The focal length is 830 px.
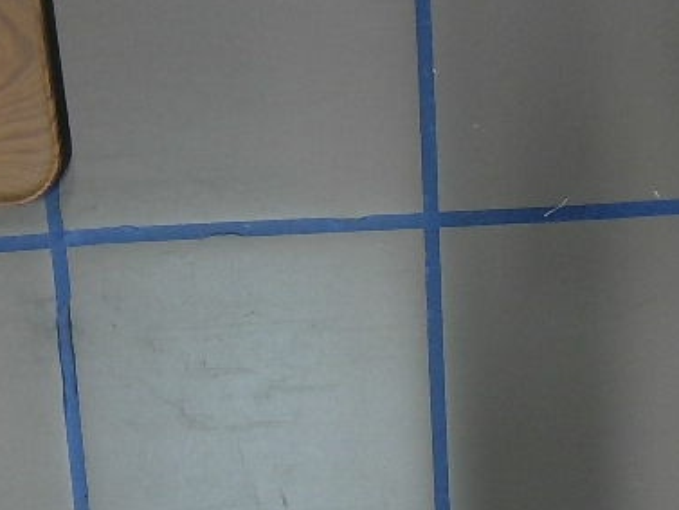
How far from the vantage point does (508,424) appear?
1.766 feet

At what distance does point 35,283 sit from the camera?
0.556 metres

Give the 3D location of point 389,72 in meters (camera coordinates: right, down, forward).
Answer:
(0.032, -0.114, 0.534)

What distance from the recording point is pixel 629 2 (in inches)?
20.55

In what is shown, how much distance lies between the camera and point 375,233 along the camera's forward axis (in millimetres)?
539

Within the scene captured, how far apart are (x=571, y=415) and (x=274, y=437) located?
197 millimetres

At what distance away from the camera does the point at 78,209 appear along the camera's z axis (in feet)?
1.810

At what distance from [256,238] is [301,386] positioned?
10.1 cm

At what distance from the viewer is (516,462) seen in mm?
539

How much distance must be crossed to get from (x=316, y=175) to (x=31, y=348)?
21.9cm

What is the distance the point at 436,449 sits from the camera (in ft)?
1.779

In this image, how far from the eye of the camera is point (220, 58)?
1.775 ft

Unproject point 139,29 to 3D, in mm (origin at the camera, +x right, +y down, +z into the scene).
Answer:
(-124, -140, 544)

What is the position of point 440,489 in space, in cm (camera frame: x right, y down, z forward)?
(6.7, 15.6, 54.3)

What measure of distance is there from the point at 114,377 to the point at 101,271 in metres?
0.070

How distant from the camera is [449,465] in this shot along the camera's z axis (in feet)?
1.778

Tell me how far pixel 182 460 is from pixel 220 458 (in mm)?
25

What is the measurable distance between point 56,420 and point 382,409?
0.217 meters
